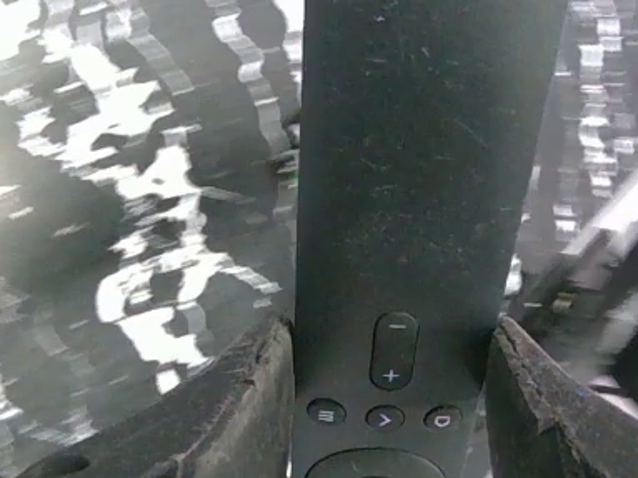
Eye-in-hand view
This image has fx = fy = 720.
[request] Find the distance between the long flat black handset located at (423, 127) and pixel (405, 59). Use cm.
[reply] Roughly 1.1 cm.
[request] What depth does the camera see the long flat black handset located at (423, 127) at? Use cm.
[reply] Roughly 10.9 cm.
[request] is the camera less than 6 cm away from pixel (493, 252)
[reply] No.
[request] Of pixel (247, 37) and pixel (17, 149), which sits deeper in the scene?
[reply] Pixel (247, 37).
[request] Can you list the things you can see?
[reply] A black remote control, two gripper fingers and a blurry, shiny background.
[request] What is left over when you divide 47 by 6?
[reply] 5
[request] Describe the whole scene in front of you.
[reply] A black remote control with a few buttons sits upside down between my two dark, worn gripper fingers. Behind it is a blurry grey and black background with bright, shiny white reflections.
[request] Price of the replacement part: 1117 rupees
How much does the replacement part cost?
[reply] 1117 rupees
